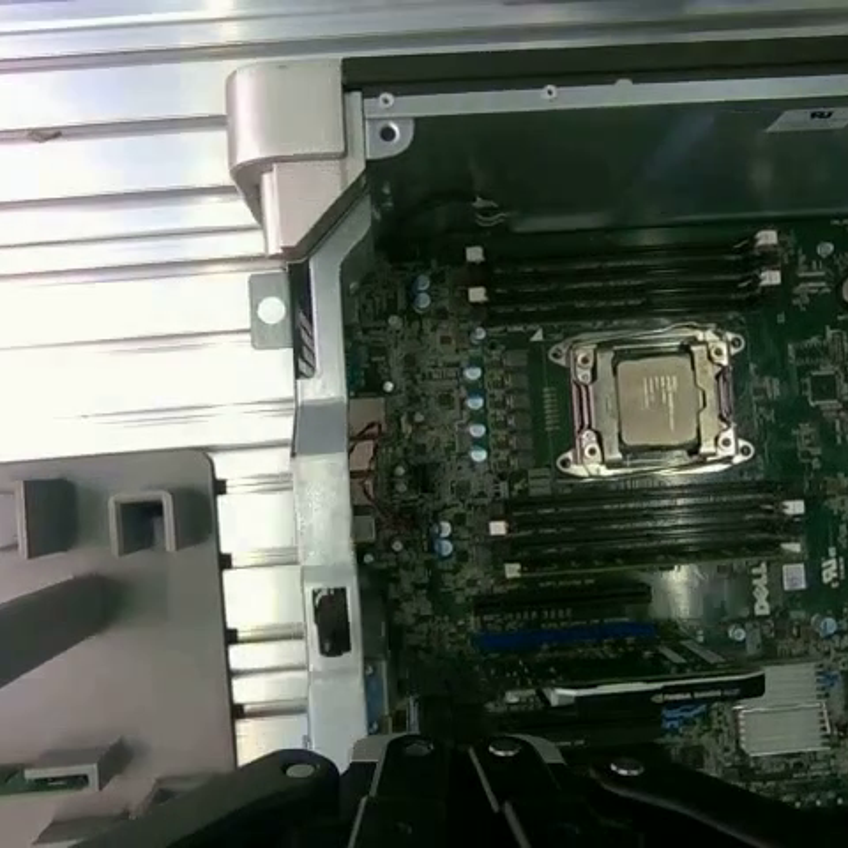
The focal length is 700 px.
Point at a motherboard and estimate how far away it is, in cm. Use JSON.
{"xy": [636, 451], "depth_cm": 35.4}
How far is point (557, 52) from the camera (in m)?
0.211
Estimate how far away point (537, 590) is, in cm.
35.5
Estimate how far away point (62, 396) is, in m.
0.373
